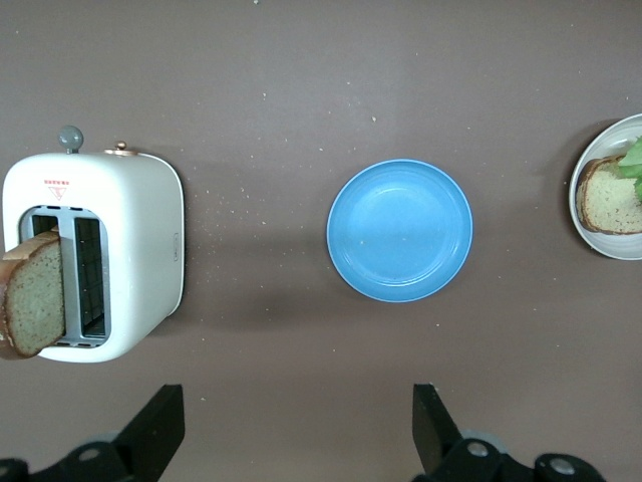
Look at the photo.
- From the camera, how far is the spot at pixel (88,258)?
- Approx. 416 millimetres
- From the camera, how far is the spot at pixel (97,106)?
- Approx. 512 millimetres
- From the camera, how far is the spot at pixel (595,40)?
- Approx. 506 millimetres
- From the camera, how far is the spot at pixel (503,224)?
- Approx. 555 millimetres
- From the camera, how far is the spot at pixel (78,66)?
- Approx. 502 millimetres
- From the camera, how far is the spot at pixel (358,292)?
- Approx. 572 millimetres
